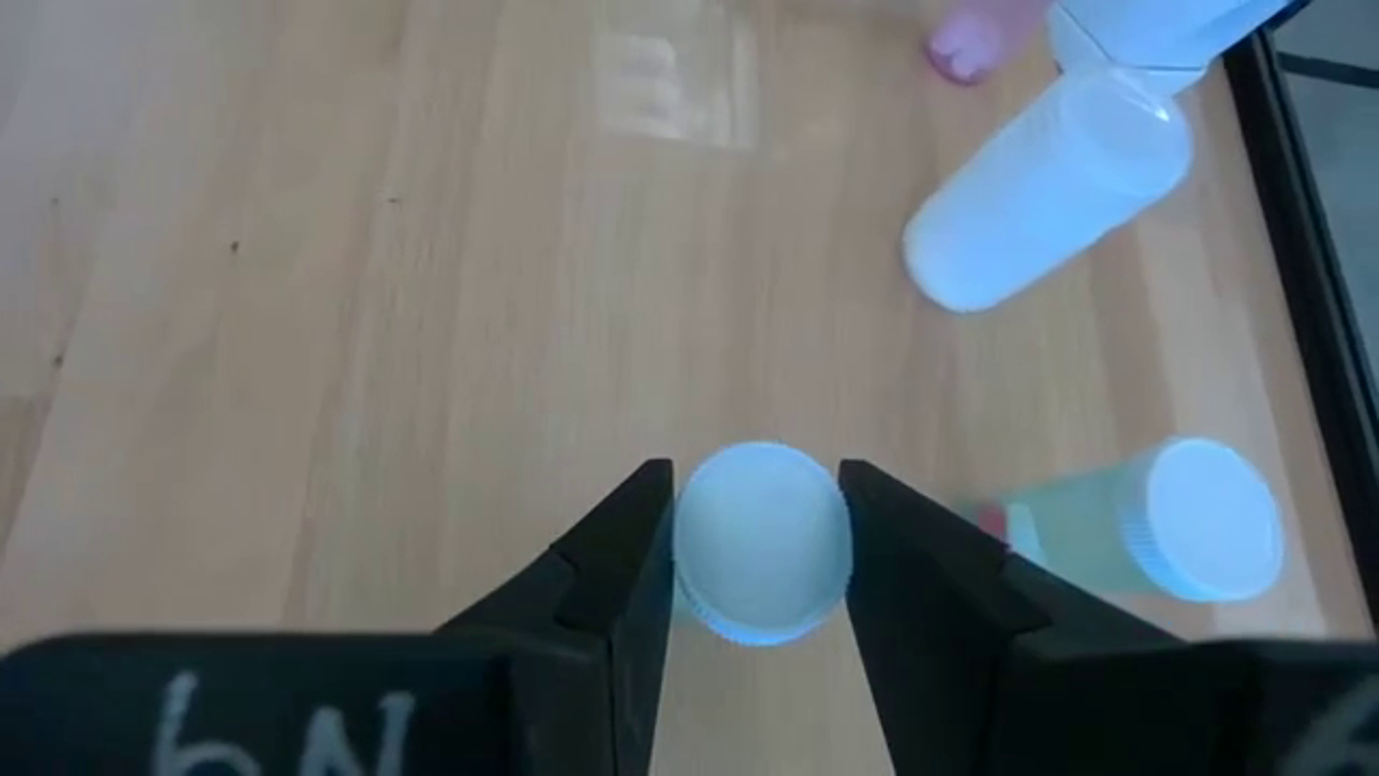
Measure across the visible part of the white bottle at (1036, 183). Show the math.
Real size ≈ 3.0 cm
Opposite edges: (996, 136), (1088, 244)
Size in the image = √((1088 − 996)² + (244 − 136)²) = 142 px
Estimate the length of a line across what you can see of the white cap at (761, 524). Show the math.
Real size ≈ 2.8 cm
Opposite edges: (761, 442), (761, 645)
Size in the image = 645 − 442 = 203 px
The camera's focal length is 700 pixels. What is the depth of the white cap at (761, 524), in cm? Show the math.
Distance = focal length × real size / size in the image = 700 × 2.8 / 203 = 9.7 cm
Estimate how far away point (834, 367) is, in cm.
17.5
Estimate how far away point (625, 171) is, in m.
0.18
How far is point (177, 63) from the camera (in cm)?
31.6
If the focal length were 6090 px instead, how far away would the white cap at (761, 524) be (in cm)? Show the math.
Distance = focal length × real size / size in the image = 6090 × 2.8 / 203 = 84.0 cm
